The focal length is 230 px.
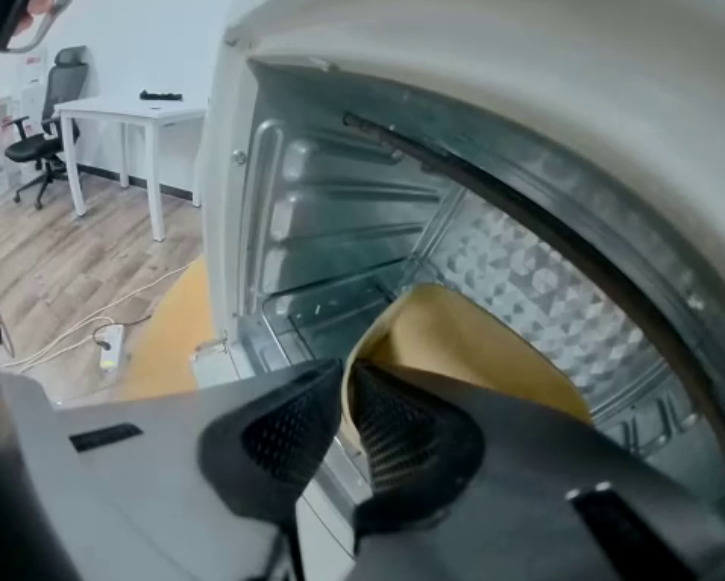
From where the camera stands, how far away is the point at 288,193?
0.372ft

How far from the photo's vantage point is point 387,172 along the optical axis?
0.483ft

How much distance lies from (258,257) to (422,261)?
22.7 centimetres

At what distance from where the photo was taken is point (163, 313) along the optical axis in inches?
8.05

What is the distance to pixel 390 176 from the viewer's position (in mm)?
153

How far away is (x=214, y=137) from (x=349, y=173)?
79 millimetres

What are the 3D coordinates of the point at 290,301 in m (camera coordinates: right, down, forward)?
(-0.062, 0.010, 0.193)

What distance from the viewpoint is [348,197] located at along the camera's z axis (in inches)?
5.66

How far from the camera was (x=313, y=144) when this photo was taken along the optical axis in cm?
9.9

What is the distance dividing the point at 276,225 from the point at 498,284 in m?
0.24

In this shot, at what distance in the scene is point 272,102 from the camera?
72mm

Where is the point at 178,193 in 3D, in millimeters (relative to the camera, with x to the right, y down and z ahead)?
(-1429, -697, 1353)

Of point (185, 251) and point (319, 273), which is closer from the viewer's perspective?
point (319, 273)

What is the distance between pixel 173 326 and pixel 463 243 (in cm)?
34.3

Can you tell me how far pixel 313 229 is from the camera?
14.7 centimetres

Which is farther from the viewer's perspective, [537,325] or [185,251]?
[185,251]

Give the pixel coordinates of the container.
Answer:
(473, 346)

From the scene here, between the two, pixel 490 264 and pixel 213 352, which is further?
pixel 490 264
